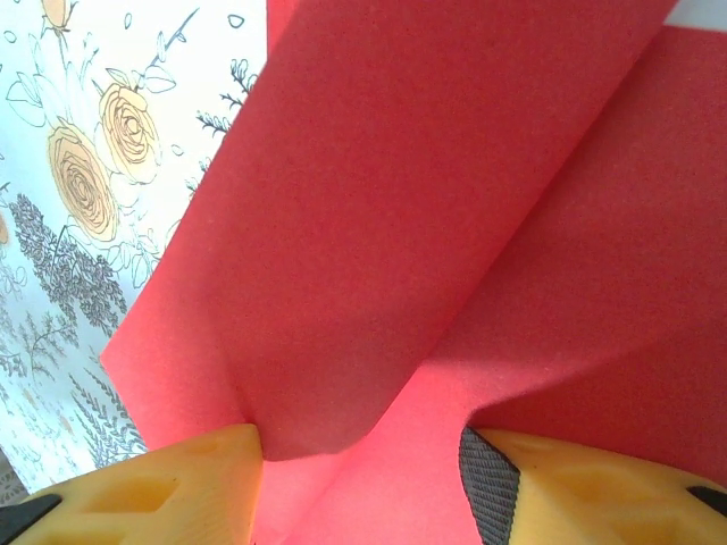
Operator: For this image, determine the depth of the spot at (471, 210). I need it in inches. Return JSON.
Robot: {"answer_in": 2.6}
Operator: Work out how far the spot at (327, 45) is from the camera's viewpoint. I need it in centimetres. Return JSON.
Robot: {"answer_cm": 6.7}
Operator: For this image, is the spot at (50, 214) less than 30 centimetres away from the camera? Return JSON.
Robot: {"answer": true}
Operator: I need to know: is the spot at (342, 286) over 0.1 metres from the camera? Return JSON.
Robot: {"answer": false}
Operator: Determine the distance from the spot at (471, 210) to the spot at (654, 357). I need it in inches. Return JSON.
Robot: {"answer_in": 1.3}
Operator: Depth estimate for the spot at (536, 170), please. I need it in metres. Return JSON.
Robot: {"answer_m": 0.060}
